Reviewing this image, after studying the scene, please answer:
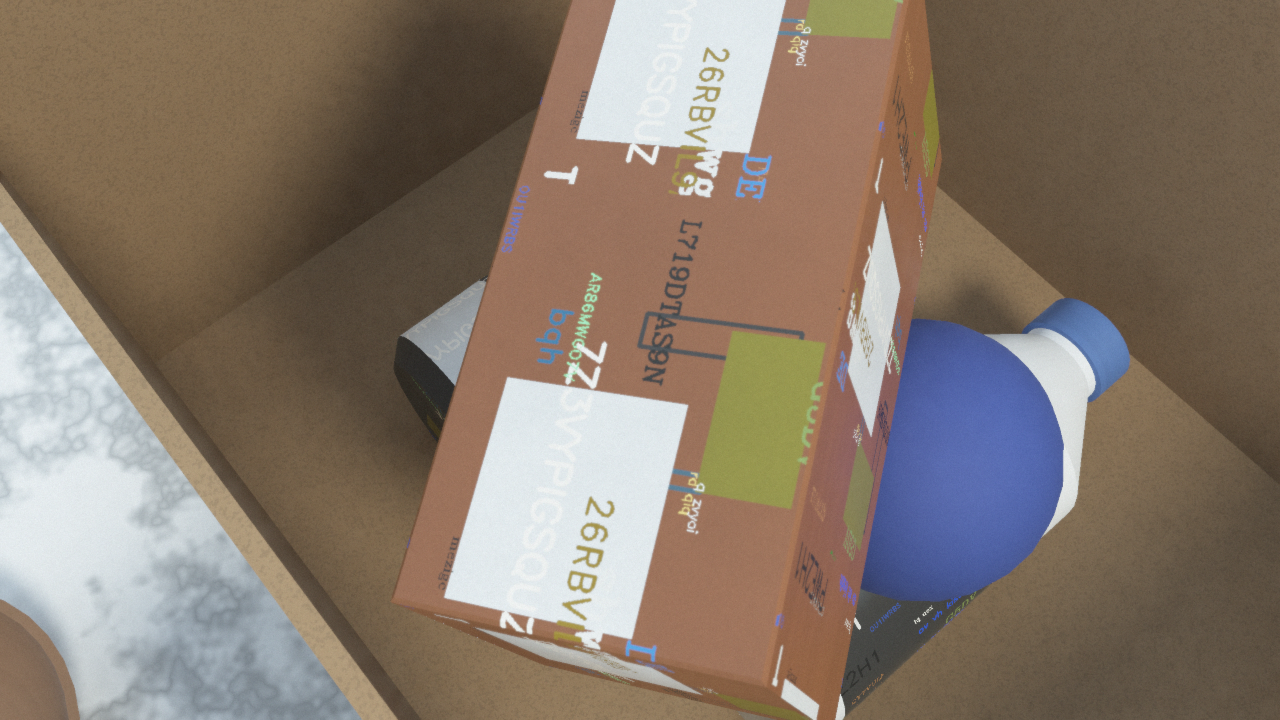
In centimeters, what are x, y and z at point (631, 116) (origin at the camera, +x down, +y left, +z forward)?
(-4.3, 0.2, 22.6)

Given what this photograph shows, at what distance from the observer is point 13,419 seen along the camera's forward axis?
0.423 metres

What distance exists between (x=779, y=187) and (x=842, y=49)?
0.028 metres

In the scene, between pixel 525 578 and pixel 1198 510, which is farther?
pixel 1198 510

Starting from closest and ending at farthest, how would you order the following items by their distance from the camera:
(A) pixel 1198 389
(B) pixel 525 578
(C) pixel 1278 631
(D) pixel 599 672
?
1. (B) pixel 525 578
2. (D) pixel 599 672
3. (C) pixel 1278 631
4. (A) pixel 1198 389

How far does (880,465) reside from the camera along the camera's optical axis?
0.264m

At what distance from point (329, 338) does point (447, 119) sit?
0.086 metres

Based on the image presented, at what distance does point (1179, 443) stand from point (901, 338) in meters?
0.188

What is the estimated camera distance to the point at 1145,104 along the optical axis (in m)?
0.349

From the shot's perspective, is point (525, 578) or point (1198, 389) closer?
point (525, 578)

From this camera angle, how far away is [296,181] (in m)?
0.411

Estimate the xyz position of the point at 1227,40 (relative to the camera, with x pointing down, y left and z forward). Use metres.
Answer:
(-0.079, -0.145, 0.314)

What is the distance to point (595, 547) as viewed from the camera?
199mm

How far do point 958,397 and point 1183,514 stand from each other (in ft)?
0.552

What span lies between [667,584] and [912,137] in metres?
0.104

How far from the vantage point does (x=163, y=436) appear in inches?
9.21

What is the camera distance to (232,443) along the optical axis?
41.5cm

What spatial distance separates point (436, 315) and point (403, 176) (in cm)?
9.9

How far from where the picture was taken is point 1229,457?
40.7 centimetres

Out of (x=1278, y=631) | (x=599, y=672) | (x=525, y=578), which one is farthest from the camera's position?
(x=1278, y=631)

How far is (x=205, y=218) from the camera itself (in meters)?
0.394

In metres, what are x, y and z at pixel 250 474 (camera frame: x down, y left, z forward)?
(0.037, 0.126, 0.410)

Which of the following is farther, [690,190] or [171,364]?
[171,364]
